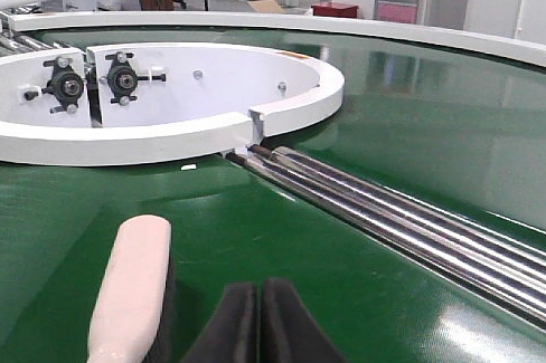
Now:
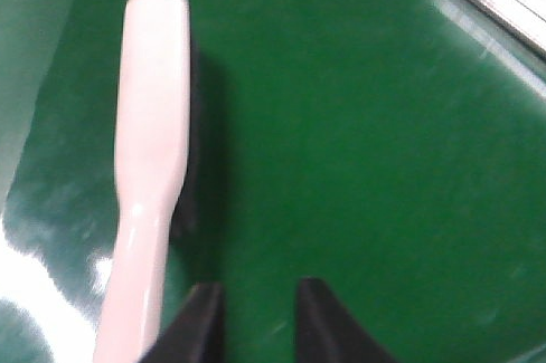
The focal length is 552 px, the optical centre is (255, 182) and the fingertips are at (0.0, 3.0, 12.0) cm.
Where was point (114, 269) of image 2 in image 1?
out of view
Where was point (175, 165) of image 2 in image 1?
[147, 321]
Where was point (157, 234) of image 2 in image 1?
out of view
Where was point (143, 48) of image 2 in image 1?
[130, 247]
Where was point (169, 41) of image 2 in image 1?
[153, 244]
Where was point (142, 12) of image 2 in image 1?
[132, 227]
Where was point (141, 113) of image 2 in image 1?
[121, 287]
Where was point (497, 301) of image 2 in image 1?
out of view
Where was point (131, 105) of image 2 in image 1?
[112, 283]
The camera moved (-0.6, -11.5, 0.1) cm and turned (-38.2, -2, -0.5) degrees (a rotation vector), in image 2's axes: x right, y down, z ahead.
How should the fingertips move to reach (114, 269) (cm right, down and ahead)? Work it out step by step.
In image 1: out of view, so can't triangulate
Estimated depth ≈ 23.5 cm
Right of the camera = (x − centre x) × depth / focal length = (114 − 255) × 23.5 / 552 = -6.0 cm
Down from the camera = (y − centre y) × depth / focal length = (269 − 182) × 23.5 / 552 = 3.7 cm
Offset = (right, down, depth) − fingertips = (-6.0, 3.7, 23.5) − (0.0, 3.0, 12.0) = (-6.0, 0.7, 11.5) cm
Between the fingers? no
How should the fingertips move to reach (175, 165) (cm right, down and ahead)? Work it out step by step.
In image 1: (147, 321)
Lens distortion: small
With the camera's turn undone = (147, 321) rotated by (38.2, 2, 0.5) degrees = (162, -65)
Parallax in y = -65 − 165 = -230 px
Pixels from centre = -65 − 182 = -247 px
Depth = (focal length × move down − pixels from centre × move ahead) / parallax = (552 × (-11.5) − (-247) × 0.1) / (-230) = (-6348 − (-24.7)) / (-230) = -6323.3 / (-230) = 27.5 cm
Right of the camera = (x − centre x) × depth / focal length = (175 − 255) × 27.5 / 552 = -4.0 cm
Down from the camera = (y − centre y) × depth / focal length = (165 − 182) × 27.5 / 552 = -0.8 cm
Offset = (right, down, depth) − fingertips = (-4.0, -0.8, 27.5) − (0.0, 3.0, 12.0) = (-4.0, -3.8, 15.5) cm
Between the fingers? no
